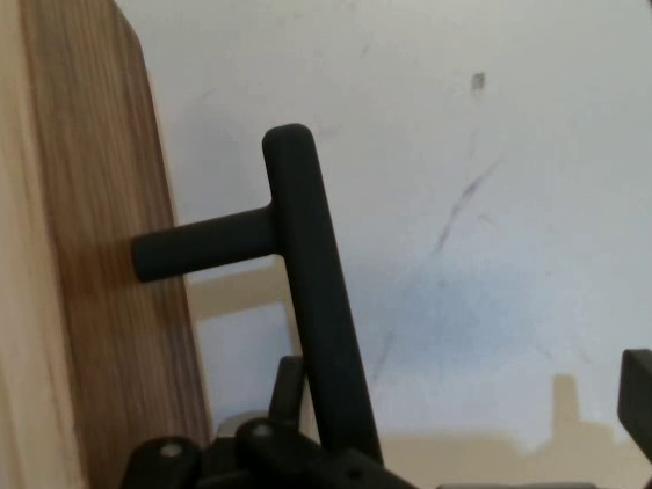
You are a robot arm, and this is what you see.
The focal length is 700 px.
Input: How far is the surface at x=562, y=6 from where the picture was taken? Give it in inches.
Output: 10.6
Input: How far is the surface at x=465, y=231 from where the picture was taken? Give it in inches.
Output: 10.1
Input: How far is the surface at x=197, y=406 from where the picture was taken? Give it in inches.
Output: 9.0
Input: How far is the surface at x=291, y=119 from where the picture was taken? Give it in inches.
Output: 10.6
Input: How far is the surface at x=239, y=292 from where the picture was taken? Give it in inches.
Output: 10.2
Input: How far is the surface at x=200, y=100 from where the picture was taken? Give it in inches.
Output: 10.8
